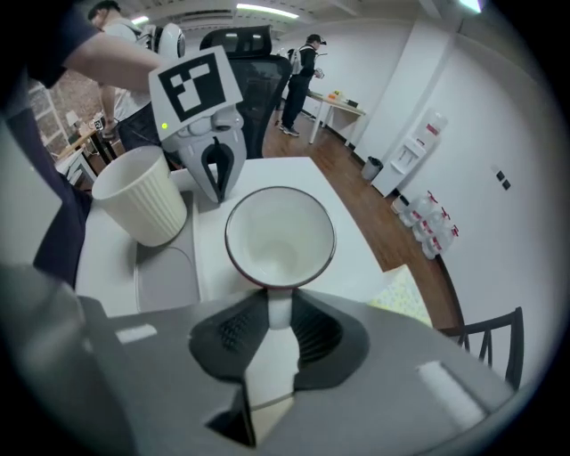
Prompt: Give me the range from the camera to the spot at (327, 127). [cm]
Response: 232.8

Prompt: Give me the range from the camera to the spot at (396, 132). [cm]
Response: 120.4

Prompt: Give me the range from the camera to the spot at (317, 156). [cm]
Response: 173.6

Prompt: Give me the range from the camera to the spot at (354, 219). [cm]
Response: 127.2

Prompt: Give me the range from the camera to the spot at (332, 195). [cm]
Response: 28.6

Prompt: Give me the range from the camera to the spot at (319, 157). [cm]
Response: 173.6

